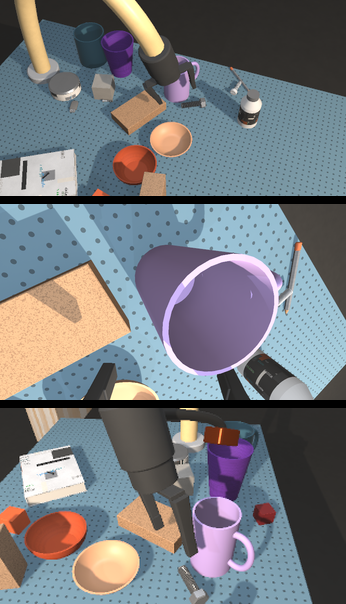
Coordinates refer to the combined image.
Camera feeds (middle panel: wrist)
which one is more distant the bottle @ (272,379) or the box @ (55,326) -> bottle
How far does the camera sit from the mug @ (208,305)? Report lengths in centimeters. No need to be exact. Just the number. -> 16
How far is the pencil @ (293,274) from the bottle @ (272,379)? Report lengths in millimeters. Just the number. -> 146
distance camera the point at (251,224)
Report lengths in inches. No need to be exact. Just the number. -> 8
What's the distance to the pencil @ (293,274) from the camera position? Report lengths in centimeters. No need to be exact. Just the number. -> 24
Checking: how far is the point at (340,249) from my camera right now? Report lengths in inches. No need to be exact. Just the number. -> 54
